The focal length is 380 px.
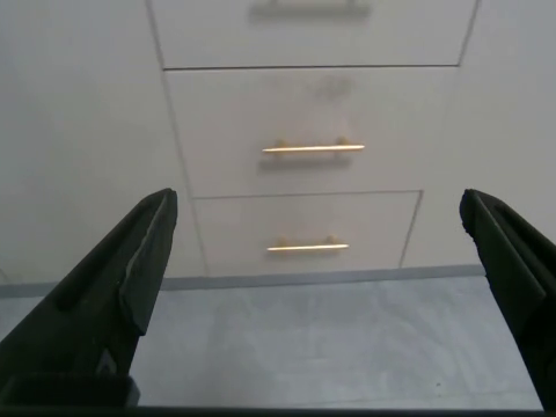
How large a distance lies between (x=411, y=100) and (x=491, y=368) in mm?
563

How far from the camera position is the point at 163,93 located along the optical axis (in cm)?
48.9

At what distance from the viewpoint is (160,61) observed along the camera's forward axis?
0.47 metres

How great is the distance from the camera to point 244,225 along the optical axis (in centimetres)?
64.9

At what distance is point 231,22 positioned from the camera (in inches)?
17.19

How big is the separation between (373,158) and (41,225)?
0.54 metres

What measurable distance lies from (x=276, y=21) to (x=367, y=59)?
0.12 m

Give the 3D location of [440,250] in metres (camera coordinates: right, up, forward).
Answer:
(0.321, -0.083, 0.728)

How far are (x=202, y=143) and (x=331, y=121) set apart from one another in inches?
7.29

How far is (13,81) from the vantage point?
0.47m

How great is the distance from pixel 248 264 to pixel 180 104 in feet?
1.09

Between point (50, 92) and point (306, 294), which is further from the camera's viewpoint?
point (306, 294)

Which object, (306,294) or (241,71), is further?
(306,294)

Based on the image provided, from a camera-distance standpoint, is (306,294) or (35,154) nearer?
(35,154)

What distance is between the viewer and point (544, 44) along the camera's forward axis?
0.47m

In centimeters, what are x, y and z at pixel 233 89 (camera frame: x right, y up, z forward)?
(-5.7, 15.3, 48.9)

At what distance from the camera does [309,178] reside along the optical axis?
1.939 ft

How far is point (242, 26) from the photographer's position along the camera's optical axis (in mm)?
440

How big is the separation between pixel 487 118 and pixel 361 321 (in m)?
0.46

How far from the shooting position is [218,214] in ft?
2.07

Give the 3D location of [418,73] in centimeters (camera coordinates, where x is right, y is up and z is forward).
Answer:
(18.5, 17.7, 48.6)
